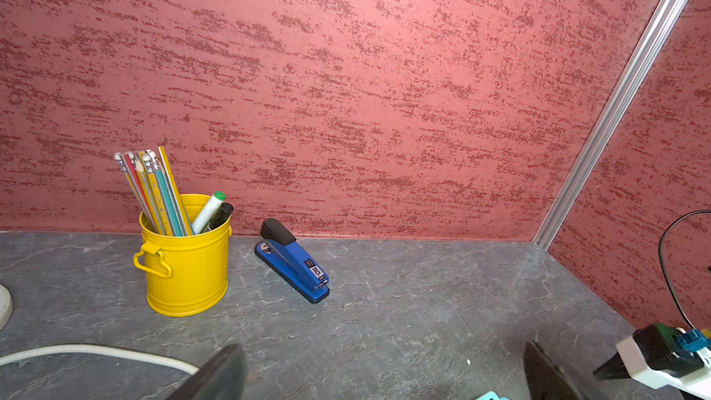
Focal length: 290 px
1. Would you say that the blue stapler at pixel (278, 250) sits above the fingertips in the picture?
yes
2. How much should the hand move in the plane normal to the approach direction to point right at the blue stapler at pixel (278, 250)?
left 16.7 cm, down 19.0 cm
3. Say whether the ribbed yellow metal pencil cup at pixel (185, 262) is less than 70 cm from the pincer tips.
yes
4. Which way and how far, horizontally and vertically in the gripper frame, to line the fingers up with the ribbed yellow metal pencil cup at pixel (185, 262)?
left 22.9 cm, down 12.6 cm
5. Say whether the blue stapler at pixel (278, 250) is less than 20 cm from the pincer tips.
no
